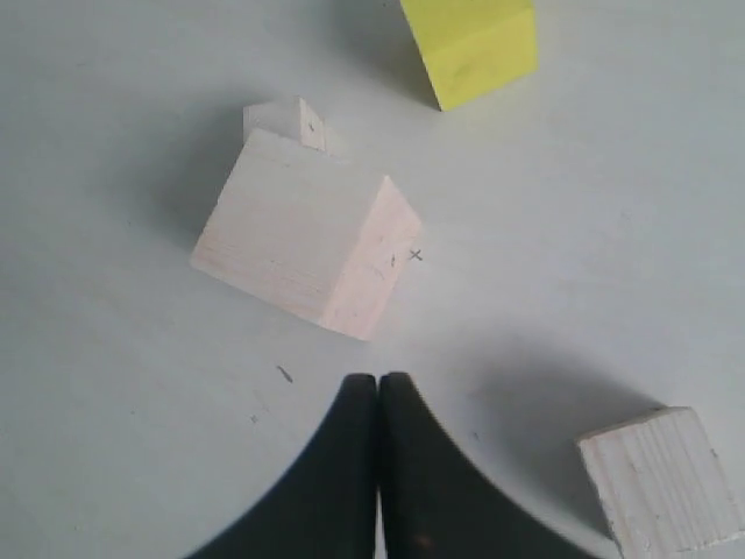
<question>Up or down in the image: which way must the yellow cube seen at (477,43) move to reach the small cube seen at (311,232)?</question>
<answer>Down</answer>
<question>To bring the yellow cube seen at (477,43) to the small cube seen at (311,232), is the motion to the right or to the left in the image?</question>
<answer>Left</answer>
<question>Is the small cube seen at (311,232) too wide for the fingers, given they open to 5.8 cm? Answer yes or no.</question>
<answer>Yes</answer>
